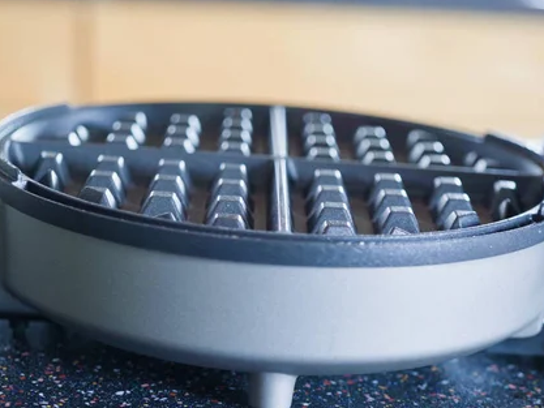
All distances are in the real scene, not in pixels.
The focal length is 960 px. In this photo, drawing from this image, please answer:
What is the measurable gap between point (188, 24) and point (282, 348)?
210 centimetres

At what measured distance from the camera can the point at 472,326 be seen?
0.72 meters

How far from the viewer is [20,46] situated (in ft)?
8.82

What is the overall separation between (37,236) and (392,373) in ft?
1.10

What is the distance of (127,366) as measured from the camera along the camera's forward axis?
83cm

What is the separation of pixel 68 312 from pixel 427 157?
47 centimetres

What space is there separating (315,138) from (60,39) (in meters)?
1.76

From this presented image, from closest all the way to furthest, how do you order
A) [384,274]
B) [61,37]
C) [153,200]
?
[384,274] < [153,200] < [61,37]

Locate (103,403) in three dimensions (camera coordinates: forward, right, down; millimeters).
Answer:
(769, -134, 159)

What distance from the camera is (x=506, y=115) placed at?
9.29 ft

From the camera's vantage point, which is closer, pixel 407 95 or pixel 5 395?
pixel 5 395

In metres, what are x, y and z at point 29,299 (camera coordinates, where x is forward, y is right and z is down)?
(0.77, -0.19, 0.08)

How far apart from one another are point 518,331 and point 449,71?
2058 millimetres

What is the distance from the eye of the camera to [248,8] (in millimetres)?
2669

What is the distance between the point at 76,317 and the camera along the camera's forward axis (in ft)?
2.38

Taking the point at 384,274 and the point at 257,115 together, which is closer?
the point at 384,274

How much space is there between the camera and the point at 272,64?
2.73 meters

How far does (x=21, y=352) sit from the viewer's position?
844 millimetres

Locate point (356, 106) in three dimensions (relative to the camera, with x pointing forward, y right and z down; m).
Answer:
(2.78, 0.25, -0.29)

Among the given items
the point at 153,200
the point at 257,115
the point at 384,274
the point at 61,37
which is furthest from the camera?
the point at 61,37

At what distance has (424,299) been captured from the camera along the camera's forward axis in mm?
687

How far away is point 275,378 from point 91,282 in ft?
0.51

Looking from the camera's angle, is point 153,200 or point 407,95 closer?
point 153,200
